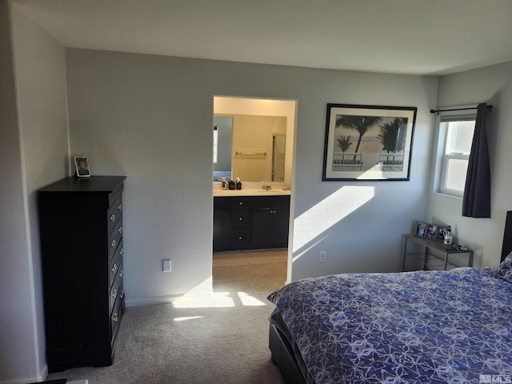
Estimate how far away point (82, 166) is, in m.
3.07
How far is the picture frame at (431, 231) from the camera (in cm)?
390.2
